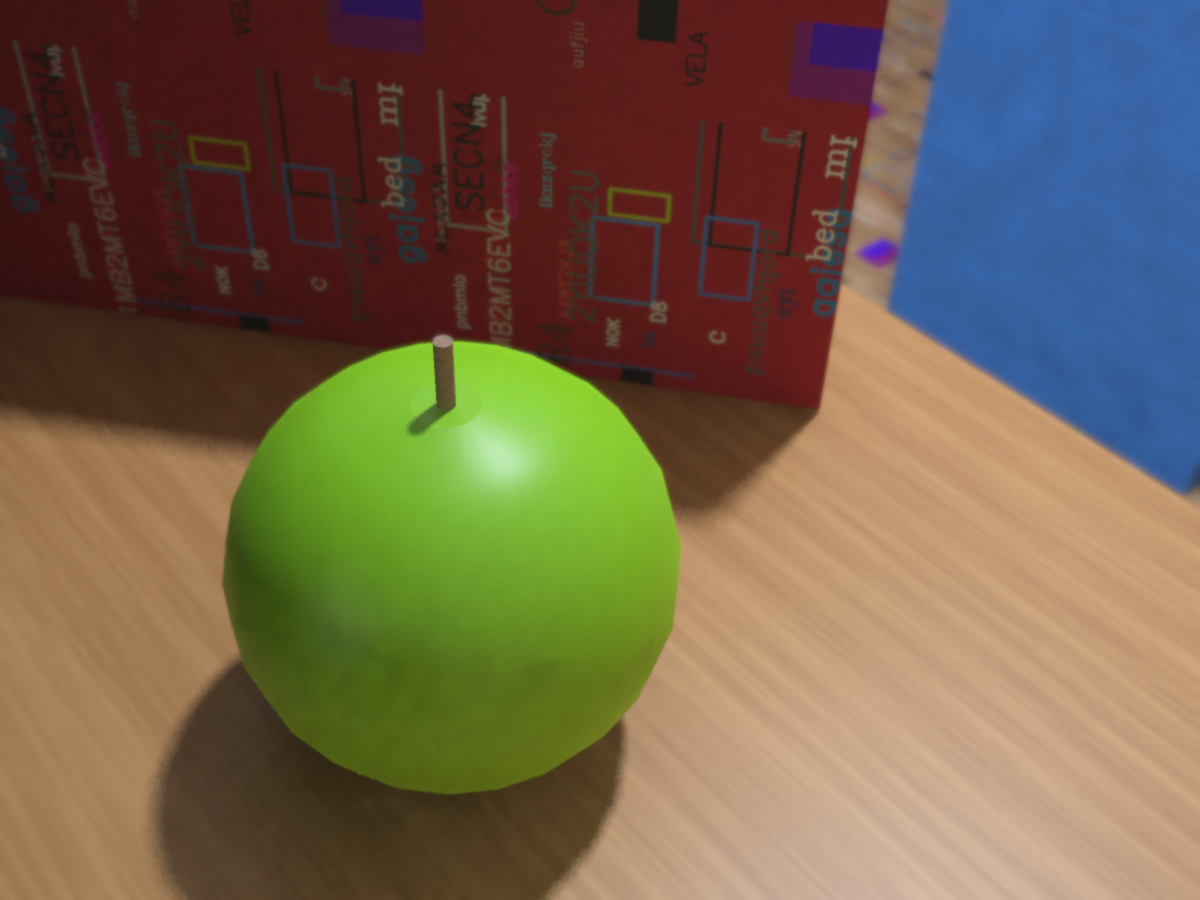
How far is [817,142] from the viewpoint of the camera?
23.8 centimetres

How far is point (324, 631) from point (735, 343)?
0.387 ft

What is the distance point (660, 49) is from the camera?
0.761ft

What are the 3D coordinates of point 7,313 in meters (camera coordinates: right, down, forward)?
(-0.120, -0.028, 0.291)

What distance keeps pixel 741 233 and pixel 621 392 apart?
0.140ft

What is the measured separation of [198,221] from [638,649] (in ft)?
0.449

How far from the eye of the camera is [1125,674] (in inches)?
9.00

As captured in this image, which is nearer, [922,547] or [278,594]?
[278,594]

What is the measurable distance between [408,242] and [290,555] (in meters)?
0.104

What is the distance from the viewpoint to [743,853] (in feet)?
0.664

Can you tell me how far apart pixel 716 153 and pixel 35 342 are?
0.141 meters

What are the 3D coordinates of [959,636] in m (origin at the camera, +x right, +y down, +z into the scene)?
(0.059, 0.030, 0.234)

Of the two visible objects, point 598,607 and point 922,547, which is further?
point 922,547

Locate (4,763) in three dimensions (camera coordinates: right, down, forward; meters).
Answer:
(-0.087, 0.046, 0.210)

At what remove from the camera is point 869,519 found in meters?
0.253

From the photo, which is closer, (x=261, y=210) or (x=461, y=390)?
(x=461, y=390)

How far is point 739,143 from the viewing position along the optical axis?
9.47 inches

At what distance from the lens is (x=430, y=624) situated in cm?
17.1

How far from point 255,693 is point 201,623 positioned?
1.8 centimetres

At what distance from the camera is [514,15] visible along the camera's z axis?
23.3cm

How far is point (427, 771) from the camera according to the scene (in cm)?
18.3
